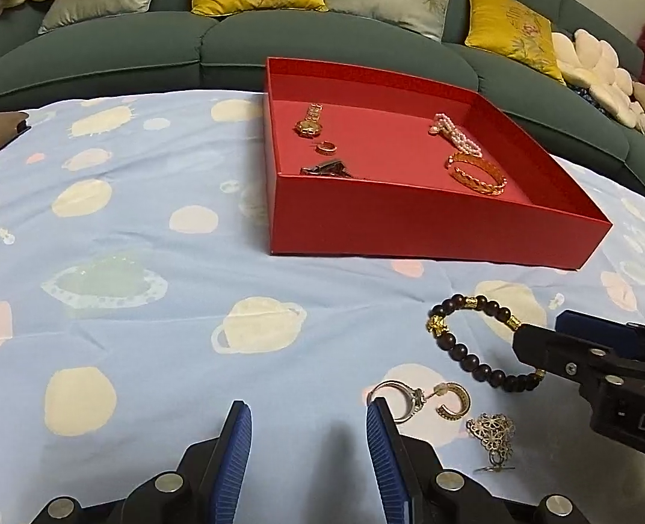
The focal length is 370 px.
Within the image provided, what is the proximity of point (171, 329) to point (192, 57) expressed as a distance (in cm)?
82.7

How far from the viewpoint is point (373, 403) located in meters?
0.112

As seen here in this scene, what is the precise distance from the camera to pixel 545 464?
13.3 centimetres

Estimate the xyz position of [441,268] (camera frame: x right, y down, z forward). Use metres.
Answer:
(0.071, 0.003, 0.214)

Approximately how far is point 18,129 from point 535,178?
518 mm

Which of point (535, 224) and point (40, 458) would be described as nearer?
point (40, 458)

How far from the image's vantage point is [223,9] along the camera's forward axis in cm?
91.7

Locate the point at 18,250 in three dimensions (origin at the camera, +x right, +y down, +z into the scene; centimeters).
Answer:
(-18.4, -1.6, 17.2)

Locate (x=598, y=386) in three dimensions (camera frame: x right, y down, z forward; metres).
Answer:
(0.095, 0.038, 0.097)

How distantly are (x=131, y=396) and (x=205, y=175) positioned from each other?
0.163 meters

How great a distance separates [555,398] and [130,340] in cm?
21.4

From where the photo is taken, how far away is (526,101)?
0.882 m

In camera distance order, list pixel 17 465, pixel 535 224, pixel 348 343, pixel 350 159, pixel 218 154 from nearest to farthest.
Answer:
pixel 17 465 < pixel 348 343 < pixel 535 224 < pixel 218 154 < pixel 350 159

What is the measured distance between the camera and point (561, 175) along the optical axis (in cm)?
26.5

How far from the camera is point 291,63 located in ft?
1.102

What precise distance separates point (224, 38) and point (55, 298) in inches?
32.69

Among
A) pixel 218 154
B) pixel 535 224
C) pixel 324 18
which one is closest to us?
pixel 535 224

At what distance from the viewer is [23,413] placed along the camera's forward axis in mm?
109

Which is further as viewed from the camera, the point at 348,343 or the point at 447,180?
the point at 447,180

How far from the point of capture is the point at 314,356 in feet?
0.519

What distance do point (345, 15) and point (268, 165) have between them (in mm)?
1065

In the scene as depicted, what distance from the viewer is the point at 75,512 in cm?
5.3

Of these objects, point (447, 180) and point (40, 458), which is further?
point (447, 180)
